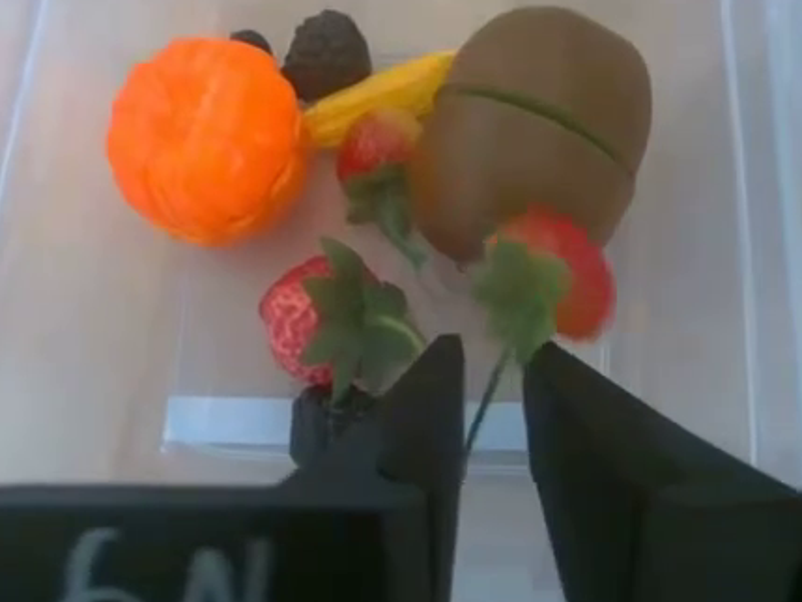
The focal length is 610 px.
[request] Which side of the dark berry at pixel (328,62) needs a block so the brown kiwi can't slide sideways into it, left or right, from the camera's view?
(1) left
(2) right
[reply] (2) right
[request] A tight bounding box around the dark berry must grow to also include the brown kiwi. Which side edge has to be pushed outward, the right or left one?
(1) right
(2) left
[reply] (1) right
